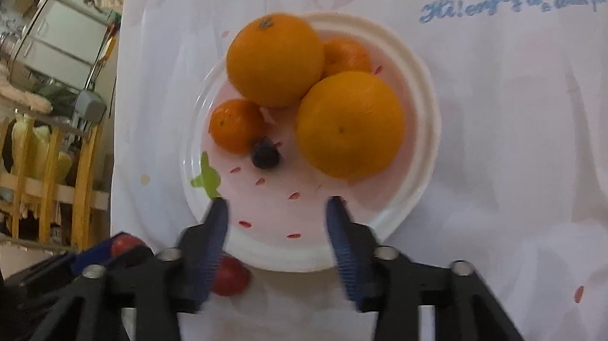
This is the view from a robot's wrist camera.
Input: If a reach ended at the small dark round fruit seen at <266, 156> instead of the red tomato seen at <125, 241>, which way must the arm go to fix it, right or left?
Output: left
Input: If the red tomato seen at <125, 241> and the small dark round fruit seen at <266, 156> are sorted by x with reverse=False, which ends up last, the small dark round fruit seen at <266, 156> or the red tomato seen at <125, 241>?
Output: the small dark round fruit
